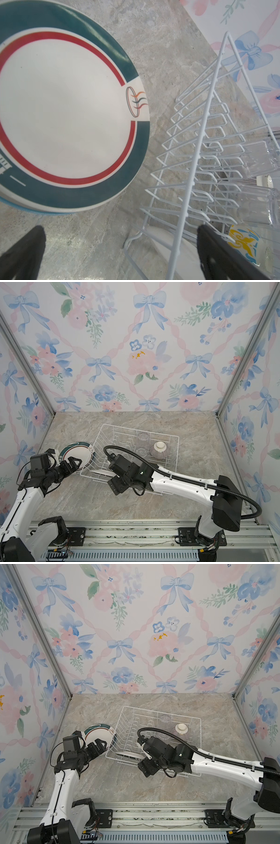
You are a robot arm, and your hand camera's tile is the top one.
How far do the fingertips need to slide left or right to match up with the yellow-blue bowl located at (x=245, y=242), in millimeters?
right by 257 mm

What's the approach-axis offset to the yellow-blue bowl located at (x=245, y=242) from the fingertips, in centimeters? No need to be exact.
14 cm

